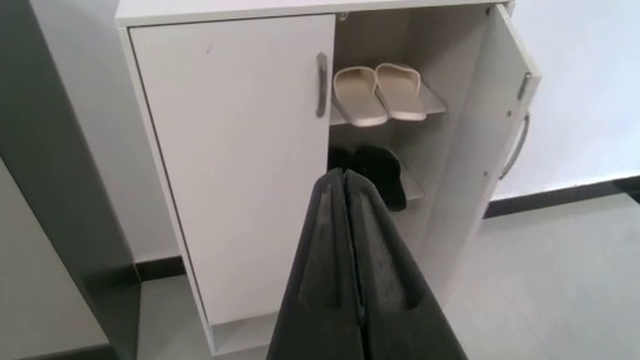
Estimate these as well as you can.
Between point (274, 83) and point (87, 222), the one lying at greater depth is point (87, 222).
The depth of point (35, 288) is 73.5 cm.
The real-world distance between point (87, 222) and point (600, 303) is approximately 142.0 cm.
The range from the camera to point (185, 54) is 54.8 cm.
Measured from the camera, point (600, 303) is 124.7 cm away.
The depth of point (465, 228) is 85.0 cm.
